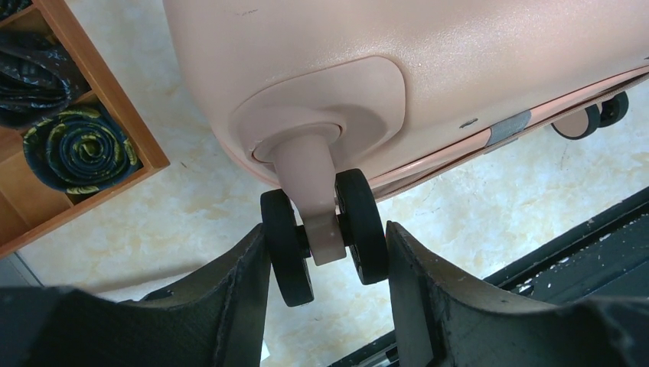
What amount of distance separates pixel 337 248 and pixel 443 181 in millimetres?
308

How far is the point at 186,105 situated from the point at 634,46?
1.214 ft

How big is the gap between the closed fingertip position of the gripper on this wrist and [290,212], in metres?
0.025

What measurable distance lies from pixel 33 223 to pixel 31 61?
19.2cm

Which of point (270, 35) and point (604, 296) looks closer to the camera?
point (604, 296)

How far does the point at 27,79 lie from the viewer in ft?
0.857

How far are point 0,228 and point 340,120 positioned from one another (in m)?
0.402

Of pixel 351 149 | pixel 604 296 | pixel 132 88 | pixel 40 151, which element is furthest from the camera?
pixel 132 88

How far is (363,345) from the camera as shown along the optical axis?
435 millimetres

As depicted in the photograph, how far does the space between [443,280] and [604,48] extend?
15.9 centimetres

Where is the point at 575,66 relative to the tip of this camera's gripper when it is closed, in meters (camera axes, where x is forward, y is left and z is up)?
(0.009, -0.119, 0.076)

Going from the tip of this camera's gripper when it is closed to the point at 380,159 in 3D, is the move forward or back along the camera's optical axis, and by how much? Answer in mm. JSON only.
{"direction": "forward", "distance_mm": 22}

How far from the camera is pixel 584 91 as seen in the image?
0.633 ft

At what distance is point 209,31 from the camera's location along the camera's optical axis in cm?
11.1

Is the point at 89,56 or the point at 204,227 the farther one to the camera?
the point at 204,227

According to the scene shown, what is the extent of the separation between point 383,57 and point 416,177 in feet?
0.371

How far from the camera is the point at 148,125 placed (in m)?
0.363

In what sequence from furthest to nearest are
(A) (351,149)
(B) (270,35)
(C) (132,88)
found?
1. (C) (132,88)
2. (A) (351,149)
3. (B) (270,35)

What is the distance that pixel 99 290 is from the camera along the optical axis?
1.271 ft

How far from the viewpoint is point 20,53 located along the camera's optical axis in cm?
26.3

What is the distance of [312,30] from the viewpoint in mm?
113

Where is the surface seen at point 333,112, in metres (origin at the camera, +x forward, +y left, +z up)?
(0.131, -0.001, 0.028)

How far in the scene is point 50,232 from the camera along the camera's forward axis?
0.372 m

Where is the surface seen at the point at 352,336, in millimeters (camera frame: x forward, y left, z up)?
(432, -29, -201)

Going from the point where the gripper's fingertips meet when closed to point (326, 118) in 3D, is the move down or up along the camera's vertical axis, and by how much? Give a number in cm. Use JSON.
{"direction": "up", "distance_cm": 4.5}

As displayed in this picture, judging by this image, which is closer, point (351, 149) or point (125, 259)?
point (351, 149)

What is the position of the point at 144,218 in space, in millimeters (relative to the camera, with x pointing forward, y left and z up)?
(379, 215, -40)
